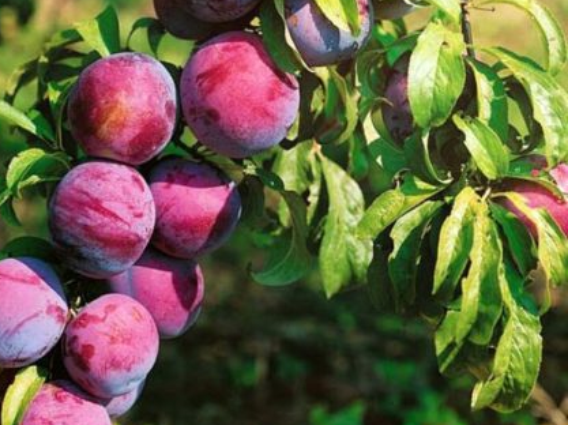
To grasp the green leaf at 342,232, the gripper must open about 2.0 centimetres.
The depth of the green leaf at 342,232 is 74.5 centimetres.
